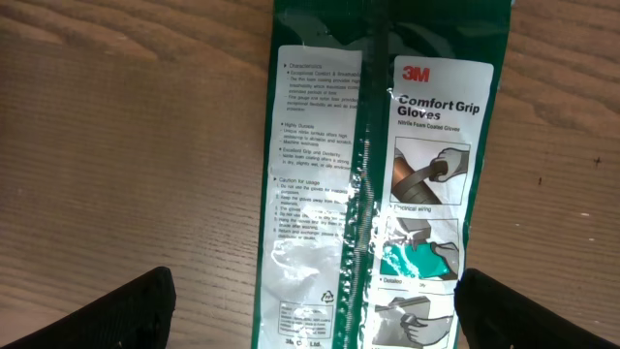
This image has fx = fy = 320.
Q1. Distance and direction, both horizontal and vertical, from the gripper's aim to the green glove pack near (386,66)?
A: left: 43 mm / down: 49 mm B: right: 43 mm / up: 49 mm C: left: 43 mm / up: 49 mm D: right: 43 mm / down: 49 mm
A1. B

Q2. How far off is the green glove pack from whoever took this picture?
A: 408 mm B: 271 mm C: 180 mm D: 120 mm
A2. C

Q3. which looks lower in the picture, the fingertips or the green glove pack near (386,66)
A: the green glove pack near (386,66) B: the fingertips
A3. B

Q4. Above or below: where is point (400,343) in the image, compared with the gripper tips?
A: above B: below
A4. B

